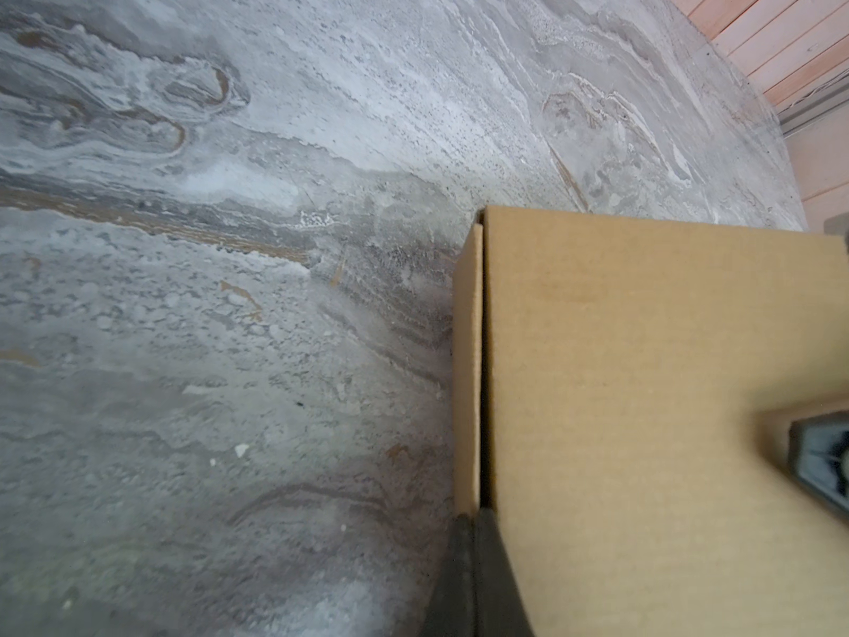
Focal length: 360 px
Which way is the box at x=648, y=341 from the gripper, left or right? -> right
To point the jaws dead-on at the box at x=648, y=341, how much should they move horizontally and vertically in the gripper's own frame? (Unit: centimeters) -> 5.6 right, 3.2 up
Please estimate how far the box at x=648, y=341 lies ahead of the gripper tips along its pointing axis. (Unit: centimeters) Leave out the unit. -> 3.8
